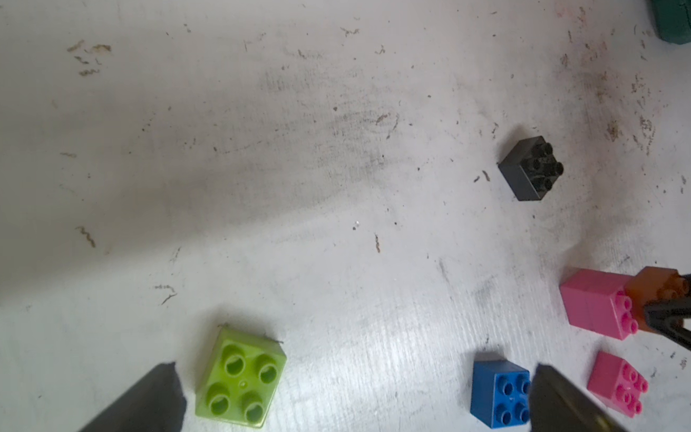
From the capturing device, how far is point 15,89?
0.498ft

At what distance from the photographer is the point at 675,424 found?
0.333 metres

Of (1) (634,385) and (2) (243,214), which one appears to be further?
(1) (634,385)

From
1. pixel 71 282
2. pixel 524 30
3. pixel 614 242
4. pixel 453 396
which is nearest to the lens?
pixel 71 282

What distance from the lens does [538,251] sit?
0.268 m

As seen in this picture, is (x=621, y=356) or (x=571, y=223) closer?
(x=571, y=223)

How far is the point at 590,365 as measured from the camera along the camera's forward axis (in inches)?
11.42

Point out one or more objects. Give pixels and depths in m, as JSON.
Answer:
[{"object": "green brick", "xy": [242, 377], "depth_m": 0.170}]

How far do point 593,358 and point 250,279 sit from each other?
0.283m

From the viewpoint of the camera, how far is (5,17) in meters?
0.150

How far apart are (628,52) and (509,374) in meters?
0.297

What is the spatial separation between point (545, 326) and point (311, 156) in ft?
0.706

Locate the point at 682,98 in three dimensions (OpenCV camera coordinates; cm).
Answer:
(34.7, -11.4, 34.2)

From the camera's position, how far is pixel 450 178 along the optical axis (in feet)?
0.775

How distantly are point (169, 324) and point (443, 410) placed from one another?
0.173m

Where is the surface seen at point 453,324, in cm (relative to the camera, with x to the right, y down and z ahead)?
(7.2, 6.6, 23.8)

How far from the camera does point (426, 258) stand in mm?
230

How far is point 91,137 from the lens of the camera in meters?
0.162
